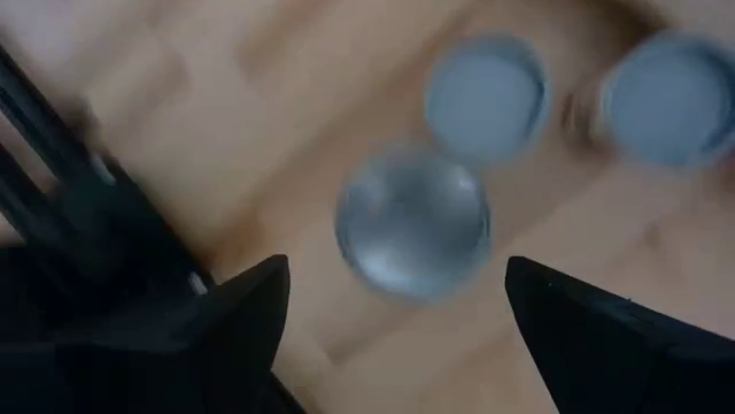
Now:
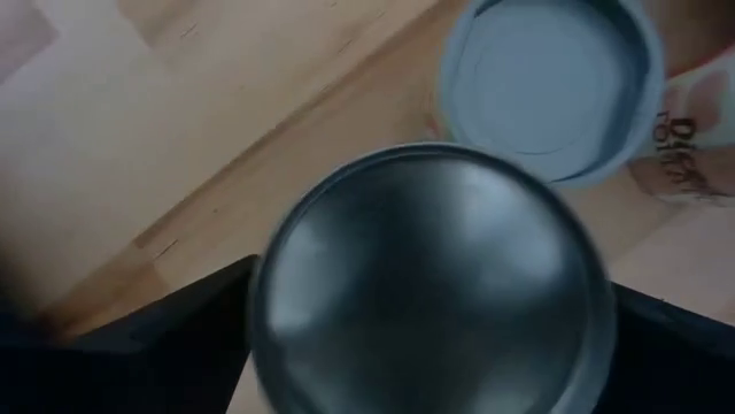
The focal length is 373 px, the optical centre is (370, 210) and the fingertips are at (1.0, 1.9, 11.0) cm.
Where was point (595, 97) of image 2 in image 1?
[516, 108]
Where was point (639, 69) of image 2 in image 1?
[539, 91]
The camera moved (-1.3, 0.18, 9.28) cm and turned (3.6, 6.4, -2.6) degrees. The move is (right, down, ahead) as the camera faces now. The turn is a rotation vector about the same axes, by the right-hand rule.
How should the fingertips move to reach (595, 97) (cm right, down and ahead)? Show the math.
Match in image 1: (516, 108)
Lens distortion: small
Without the rotation = (516, 108) rotated by (-3.6, -6.4, 2.6) degrees = (472, 141)
Disparity in x = 472 - 595 = -123 px
Pixels from centre = 472 - 370 = 102 px
Depth = (focal length * move right - pixels from centre * move ahead) / disparity = (373 * (-1.3) - 102 * 9.28) / (-123) = (-484.9 - 946.56) / (-123) = -1431.46 / (-123) = 11.6 cm
Right of the camera = (x - centre x) * depth / focal length = (595 - 370) * 11.6 / 373 = 7.0 cm
Down from the camera = (y - centre y) * depth / focal length = (97 - 210) * 11.6 / 373 = -3.5 cm
Offset = (right, down, depth) - fingertips = (7.0, -3.5, 11.6) - (1.0, 1.9, 11.0) = (6.0, -5.4, 0.6) cm
Between the fingers? no
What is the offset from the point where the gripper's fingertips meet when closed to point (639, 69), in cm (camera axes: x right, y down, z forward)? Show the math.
Match in image 1: (539, 91)
Lens distortion: small
Without the rotation = (539, 91) rotated by (-3.6, -6.4, 2.6) degrees = (493, 127)
Disparity in x = 493 - 639 = -146 px
Pixels from centre = 493 - 370 = 123 px
Depth = (focal length * move right - pixels from centre * move ahead) / disparity = (373 * (-1.3) - 123 * 9.28) / (-146) = (-484.9 - 1141.44) / (-146) = -1626.34 / (-146) = 11.1 cm
Right of the camera = (x - centre x) * depth / focal length = (639 - 370) * 11.1 / 373 = 8.0 cm
Down from the camera = (y - centre y) * depth / focal length = (69 - 210) * 11.1 / 373 = -4.2 cm
Offset = (right, down, depth) - fingertips = (8.0, -4.2, 11.1) - (1.0, 1.9, 11.0) = (7.0, -6.1, 0.1) cm
Between the fingers? no
